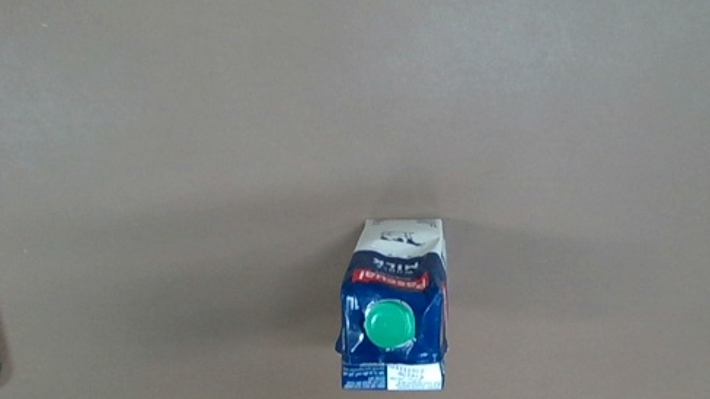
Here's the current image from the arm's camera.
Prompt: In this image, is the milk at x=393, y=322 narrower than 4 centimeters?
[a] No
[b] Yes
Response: [a]

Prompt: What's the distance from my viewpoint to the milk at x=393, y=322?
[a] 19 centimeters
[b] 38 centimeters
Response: [b]

